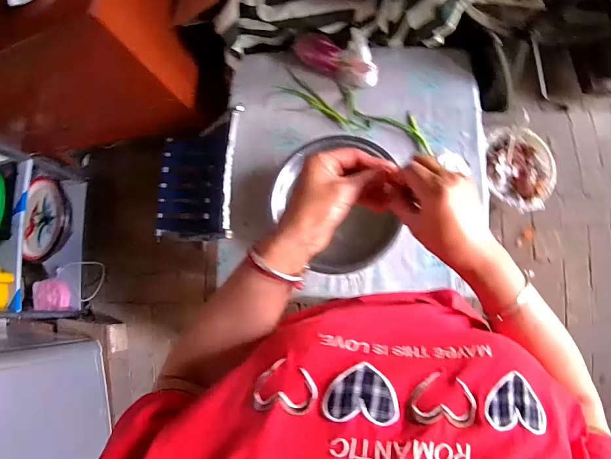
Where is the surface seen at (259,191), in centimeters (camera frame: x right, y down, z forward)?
(-11.7, -9.6, 102.0)

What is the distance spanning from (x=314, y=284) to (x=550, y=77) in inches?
47.05

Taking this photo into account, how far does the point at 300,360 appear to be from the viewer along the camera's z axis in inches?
10.52

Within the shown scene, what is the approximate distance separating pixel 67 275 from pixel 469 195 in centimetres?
168.1

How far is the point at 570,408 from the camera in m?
0.235

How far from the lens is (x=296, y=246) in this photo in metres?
0.384

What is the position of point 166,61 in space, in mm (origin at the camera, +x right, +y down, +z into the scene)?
(-399, -473, 1023)

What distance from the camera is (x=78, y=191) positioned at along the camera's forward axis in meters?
1.522

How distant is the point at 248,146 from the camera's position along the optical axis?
102.5 centimetres

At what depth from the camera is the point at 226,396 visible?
0.255 meters

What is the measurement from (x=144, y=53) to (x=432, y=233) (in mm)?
895

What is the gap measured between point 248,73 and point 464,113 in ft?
2.031

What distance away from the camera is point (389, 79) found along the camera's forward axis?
3.383ft

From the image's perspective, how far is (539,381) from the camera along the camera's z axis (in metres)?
0.238

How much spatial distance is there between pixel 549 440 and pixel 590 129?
1.535 metres

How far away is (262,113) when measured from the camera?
1055mm

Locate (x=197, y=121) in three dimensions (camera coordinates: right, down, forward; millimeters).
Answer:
(-338, -332, 1187)
